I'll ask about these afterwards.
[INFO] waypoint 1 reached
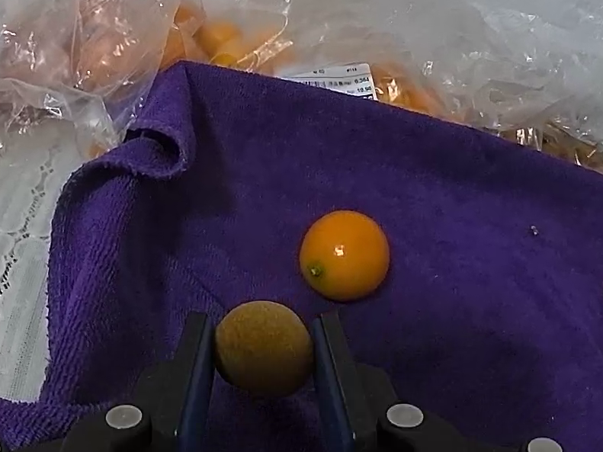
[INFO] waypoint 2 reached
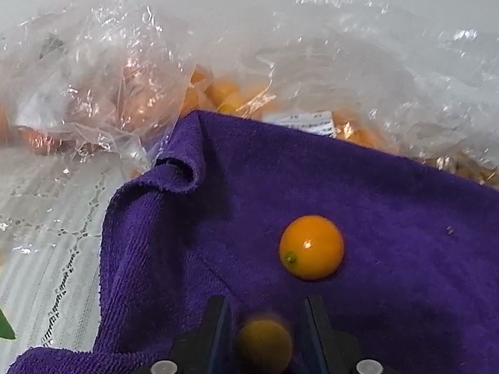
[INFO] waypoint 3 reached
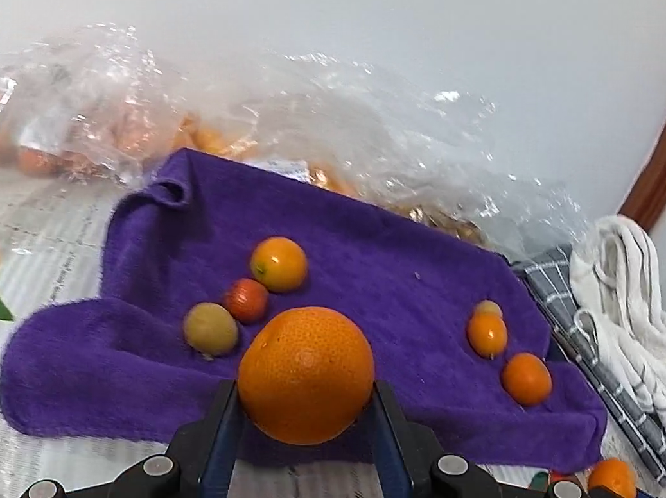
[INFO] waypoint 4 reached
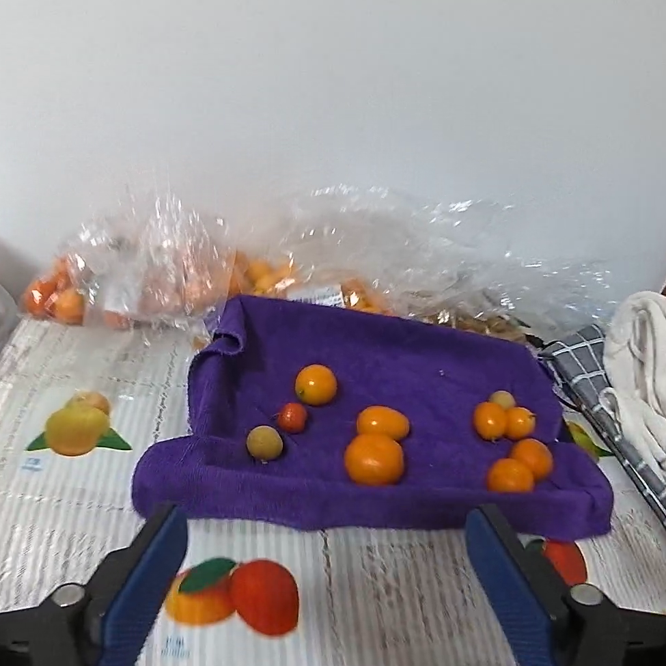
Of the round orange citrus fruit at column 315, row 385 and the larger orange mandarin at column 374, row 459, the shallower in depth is the larger orange mandarin.
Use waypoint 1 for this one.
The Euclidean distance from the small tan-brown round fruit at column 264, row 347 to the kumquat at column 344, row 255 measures 2.5 inches.
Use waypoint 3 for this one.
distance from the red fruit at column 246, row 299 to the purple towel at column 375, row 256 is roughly 6.3 inches
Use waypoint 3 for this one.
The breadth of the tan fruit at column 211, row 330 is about 1.1 inches.
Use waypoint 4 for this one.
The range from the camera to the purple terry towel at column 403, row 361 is 16.8 inches.
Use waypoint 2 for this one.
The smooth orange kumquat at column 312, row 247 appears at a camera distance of 6.5 inches.
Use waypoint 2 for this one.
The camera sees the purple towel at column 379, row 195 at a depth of 9.8 inches.
